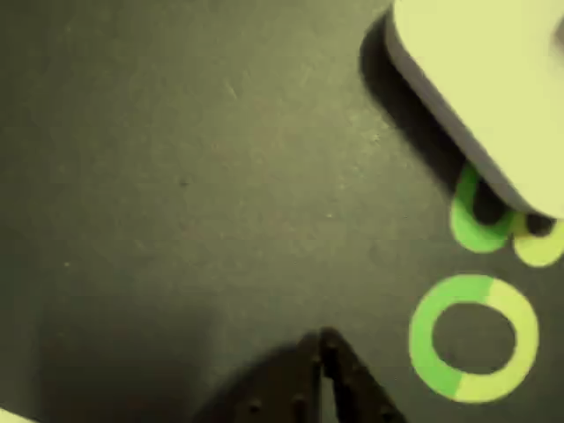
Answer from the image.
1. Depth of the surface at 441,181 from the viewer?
Roughly 9 centimeters
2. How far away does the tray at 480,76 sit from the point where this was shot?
Roughly 8 centimeters
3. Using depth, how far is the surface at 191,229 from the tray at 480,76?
Roughly 9 centimeters
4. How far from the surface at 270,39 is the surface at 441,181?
Roughly 6 centimeters
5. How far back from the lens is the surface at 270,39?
Roughly 8 centimeters
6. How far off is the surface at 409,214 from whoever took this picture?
Roughly 9 centimeters
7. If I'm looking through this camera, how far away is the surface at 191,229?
Roughly 8 centimeters
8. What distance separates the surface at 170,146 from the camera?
Roughly 8 centimeters
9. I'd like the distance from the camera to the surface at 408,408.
Roughly 9 centimeters
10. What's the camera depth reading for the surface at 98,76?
Roughly 8 centimeters
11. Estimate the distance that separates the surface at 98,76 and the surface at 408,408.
Roughly 13 centimeters
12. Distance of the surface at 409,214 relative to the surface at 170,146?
Roughly 7 centimeters
